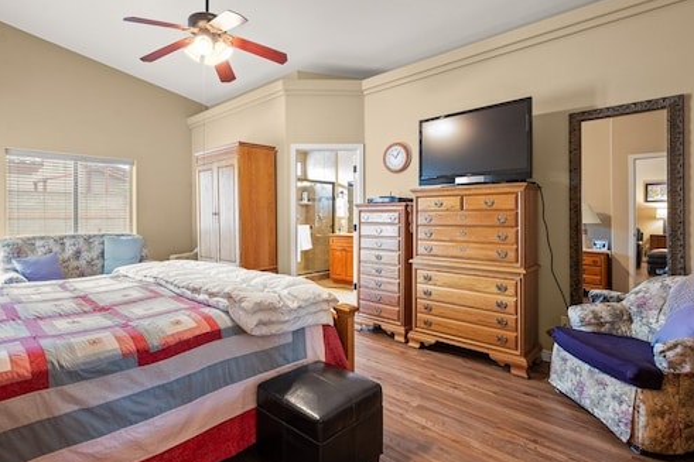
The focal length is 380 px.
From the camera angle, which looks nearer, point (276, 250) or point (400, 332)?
point (400, 332)

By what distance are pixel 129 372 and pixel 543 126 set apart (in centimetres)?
336

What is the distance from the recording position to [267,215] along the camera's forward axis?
4517 mm

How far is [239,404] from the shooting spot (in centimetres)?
169

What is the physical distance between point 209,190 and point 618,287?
165 inches

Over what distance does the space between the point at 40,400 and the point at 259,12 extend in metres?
3.40

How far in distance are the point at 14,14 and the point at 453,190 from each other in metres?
4.86

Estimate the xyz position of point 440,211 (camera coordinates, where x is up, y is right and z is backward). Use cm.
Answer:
(17, 77, -328)

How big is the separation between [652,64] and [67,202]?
19.5ft

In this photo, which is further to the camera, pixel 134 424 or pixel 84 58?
pixel 84 58

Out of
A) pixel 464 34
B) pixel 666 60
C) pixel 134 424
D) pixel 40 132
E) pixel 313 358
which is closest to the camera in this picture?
pixel 134 424

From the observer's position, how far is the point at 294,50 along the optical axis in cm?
399

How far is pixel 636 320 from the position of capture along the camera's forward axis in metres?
2.63

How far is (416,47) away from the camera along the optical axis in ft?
12.4

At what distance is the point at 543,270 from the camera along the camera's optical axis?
326cm

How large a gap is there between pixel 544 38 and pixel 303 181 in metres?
4.49

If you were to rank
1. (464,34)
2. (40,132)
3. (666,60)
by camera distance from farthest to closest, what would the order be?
(40,132)
(464,34)
(666,60)

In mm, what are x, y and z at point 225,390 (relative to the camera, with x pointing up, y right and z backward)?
(-711, -548, -1637)

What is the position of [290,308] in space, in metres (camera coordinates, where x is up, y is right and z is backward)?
(-0.38, -0.29, -1.83)

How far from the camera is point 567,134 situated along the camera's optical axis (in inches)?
123

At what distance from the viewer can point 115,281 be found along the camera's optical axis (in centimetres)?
257

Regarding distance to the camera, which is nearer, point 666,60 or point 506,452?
point 506,452

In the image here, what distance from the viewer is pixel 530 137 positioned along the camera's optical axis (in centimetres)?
300
